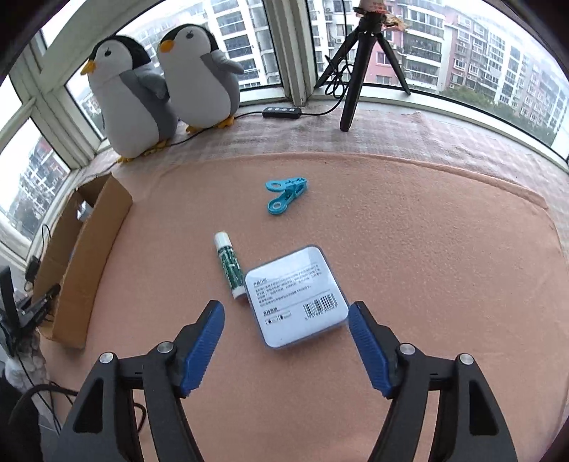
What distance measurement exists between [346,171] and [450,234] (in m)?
0.143

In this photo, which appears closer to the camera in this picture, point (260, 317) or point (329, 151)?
point (260, 317)

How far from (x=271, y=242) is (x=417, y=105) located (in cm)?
38.7

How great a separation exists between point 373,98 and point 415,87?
0.106 meters

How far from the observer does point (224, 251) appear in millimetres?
202

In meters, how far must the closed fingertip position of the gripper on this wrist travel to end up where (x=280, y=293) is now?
0.034

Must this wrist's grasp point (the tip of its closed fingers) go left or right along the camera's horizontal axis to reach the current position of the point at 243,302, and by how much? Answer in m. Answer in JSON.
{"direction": "left", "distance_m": 0.040}

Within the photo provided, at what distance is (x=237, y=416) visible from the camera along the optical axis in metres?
0.143

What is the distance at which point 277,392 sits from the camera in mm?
150

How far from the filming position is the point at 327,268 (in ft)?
0.544

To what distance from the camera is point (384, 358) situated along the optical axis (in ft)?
0.217

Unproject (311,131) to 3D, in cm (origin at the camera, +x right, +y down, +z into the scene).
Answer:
(3.8, -17.4, 29.8)

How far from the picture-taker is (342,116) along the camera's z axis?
0.277 m

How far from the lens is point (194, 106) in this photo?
0.298 m

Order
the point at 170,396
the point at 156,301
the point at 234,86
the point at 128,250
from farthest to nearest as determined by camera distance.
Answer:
the point at 234,86 → the point at 128,250 → the point at 156,301 → the point at 170,396

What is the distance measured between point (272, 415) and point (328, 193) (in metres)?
0.226

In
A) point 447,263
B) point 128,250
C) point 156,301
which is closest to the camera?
point 447,263

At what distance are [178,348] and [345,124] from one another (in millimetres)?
332

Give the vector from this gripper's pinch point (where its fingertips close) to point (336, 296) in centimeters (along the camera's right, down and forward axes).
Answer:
(3.6, 0.0, 2.6)

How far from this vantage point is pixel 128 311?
0.205 m

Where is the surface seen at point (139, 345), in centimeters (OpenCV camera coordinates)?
(-16.1, 10.8, 18.4)

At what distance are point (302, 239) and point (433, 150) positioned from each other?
24.7cm

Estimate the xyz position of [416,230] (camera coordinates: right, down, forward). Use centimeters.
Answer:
(13.5, -1.6, 19.6)

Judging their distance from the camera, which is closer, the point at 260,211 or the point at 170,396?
the point at 170,396

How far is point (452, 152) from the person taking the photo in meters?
0.243

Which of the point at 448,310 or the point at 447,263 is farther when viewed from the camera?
the point at 447,263

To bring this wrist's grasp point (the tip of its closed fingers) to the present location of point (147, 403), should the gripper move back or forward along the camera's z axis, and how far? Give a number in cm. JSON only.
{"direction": "back", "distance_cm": 8.6}
